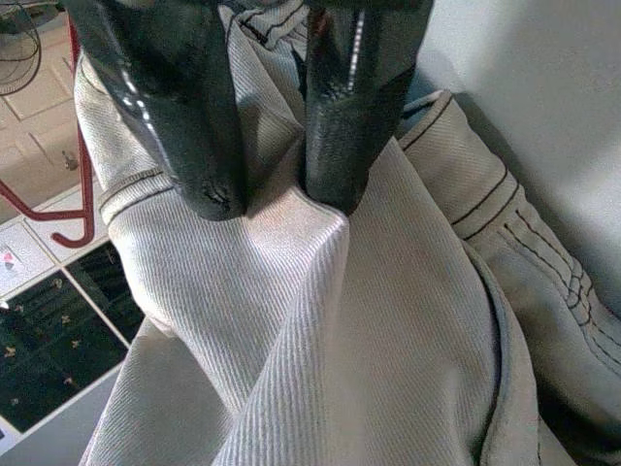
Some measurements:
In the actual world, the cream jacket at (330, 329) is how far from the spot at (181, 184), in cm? 4.0 cm
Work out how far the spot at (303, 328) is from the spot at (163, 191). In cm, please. 6.1 cm
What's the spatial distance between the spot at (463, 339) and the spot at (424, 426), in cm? 2.3 cm
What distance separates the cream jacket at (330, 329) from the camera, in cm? 7.7 cm
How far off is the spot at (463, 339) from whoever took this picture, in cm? 9.7 cm
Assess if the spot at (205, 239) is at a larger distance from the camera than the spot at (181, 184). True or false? true
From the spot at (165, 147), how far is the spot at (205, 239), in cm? 4.0 cm
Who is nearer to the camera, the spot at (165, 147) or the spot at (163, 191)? the spot at (165, 147)
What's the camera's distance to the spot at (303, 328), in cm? 7.4 cm
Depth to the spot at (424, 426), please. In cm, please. 8.7 cm
